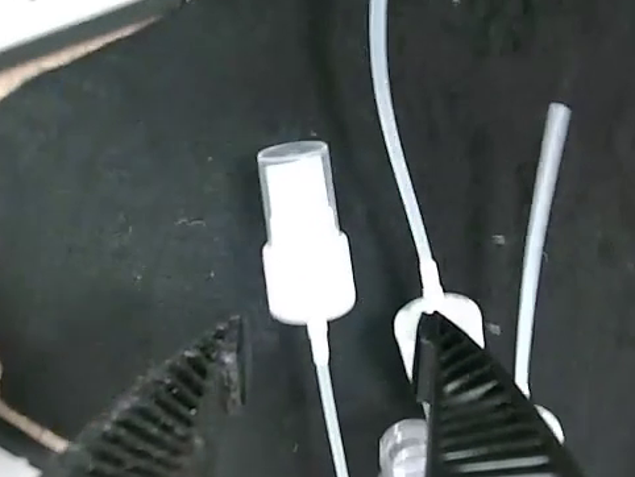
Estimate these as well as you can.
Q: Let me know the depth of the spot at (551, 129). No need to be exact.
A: ~6 inches
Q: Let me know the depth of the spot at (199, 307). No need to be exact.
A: ~7 inches
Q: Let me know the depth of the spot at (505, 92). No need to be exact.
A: ~6 inches
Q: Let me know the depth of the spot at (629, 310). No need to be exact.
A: ~7 inches
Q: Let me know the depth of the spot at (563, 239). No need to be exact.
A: ~7 inches
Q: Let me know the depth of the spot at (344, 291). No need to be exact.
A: ~6 inches
